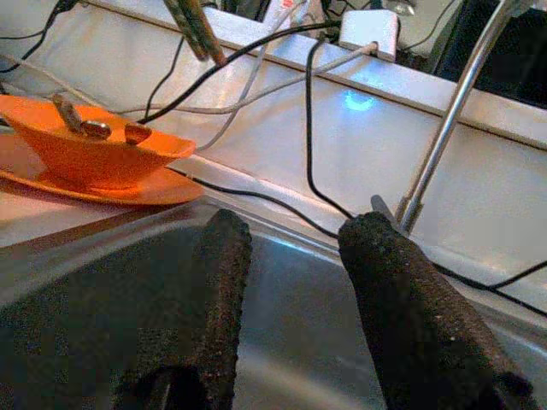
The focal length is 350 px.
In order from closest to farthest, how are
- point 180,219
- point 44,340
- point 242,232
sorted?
point 242,232 → point 44,340 → point 180,219

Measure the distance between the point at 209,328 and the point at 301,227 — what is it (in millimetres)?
403

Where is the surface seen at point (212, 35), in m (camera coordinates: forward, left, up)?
(0.171, 0.031, 0.084)

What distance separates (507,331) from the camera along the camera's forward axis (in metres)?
0.36

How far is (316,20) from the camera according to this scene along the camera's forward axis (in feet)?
1.54

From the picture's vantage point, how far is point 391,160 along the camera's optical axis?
17.99 inches

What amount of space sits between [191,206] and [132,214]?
8.5cm

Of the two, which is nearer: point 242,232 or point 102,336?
point 242,232

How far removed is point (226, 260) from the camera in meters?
0.08

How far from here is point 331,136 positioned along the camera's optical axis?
0.47 m

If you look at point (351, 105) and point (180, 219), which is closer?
point (180, 219)

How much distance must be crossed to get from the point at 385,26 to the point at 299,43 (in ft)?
0.35

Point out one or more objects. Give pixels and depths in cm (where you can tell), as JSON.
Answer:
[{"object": "orange bowl", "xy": [95, 157]}, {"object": "chopsticks", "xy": [193, 27], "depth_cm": 16.7}]

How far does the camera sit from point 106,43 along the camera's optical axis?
51.6 cm

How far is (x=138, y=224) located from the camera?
12.11 inches

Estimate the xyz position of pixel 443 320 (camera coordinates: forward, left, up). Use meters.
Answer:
(0.062, -0.031, -0.022)

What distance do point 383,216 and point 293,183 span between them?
0.39 meters

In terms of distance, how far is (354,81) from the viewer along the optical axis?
0.44 m
